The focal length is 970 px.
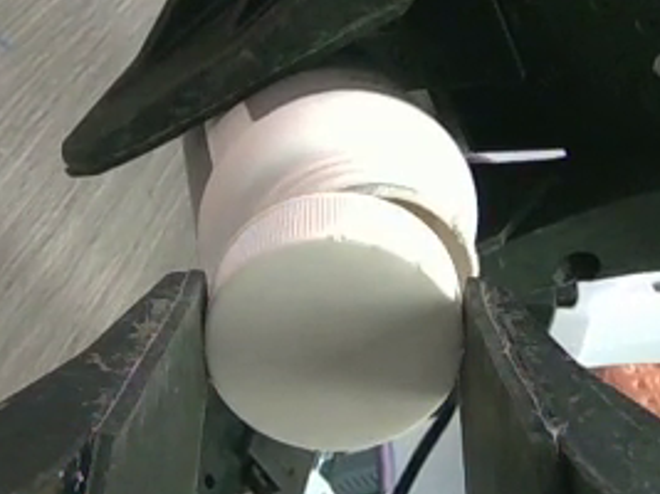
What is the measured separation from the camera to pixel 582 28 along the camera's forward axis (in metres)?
0.189

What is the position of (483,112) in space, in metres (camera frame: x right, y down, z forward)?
(0.035, -0.031, 0.217)

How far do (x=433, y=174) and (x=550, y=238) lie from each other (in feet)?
0.161

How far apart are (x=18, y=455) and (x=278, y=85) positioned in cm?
10.6

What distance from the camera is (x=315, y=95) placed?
0.163 meters

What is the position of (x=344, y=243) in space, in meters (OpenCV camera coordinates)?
(0.002, -0.001, 0.133)

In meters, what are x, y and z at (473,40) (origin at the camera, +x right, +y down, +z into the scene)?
(0.031, -0.044, 0.205)

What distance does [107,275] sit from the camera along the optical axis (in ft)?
1.331

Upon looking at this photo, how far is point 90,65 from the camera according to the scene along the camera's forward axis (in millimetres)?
437

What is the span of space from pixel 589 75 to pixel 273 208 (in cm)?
8.7

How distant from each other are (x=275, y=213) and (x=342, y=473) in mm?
382

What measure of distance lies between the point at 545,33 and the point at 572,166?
1.19 inches

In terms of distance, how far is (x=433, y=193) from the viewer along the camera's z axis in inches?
6.06

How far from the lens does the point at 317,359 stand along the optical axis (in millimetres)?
143

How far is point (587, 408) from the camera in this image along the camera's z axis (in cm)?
9.5

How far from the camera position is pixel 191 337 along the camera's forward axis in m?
0.133

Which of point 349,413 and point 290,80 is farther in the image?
point 290,80

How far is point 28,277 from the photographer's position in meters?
0.369

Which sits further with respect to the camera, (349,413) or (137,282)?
(137,282)

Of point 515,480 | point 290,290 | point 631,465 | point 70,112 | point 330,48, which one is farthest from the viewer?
point 70,112

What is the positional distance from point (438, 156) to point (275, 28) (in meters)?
0.037

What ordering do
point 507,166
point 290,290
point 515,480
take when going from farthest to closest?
point 507,166, point 290,290, point 515,480

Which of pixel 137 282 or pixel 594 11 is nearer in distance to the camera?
pixel 594 11
